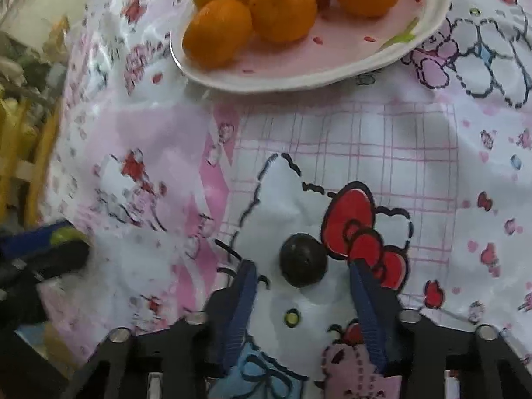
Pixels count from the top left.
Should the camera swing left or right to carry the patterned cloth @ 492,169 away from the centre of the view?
left
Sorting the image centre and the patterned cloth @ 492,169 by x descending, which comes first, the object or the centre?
the object
